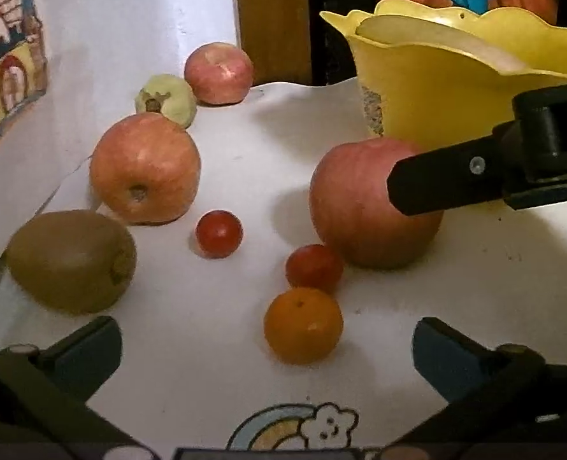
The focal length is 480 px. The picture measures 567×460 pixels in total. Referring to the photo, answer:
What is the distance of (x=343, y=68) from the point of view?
0.746 metres

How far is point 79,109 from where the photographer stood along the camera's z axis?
274 millimetres

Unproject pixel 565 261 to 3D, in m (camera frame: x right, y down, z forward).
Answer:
(0.158, 0.019, 0.231)

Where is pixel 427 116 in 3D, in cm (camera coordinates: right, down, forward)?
(8.0, -6.2, 24.7)

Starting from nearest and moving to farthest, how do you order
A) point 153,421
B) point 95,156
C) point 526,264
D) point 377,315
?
point 153,421
point 377,315
point 526,264
point 95,156

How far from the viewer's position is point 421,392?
172mm

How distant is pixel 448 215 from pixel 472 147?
0.155 m

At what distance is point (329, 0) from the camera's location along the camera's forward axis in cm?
66.9

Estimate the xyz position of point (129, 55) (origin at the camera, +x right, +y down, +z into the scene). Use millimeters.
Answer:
(-126, -143, 354)

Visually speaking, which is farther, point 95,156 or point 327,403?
point 95,156

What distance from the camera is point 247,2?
1.518 feet

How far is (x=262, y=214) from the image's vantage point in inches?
11.23

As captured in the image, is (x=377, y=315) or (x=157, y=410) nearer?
(x=157, y=410)

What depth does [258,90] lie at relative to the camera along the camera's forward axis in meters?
0.487

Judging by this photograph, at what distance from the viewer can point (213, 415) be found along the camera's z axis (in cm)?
16.7

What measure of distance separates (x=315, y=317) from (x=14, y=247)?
139 mm

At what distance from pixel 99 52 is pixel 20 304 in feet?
0.617

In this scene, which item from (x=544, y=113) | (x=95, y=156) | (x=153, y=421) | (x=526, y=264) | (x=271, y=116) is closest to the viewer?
(x=544, y=113)

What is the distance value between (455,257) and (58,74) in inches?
9.74

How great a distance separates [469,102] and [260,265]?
13.7 cm

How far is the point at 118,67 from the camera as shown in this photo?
333mm

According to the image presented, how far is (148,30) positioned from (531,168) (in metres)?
0.387

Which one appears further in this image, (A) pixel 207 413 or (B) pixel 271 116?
(B) pixel 271 116
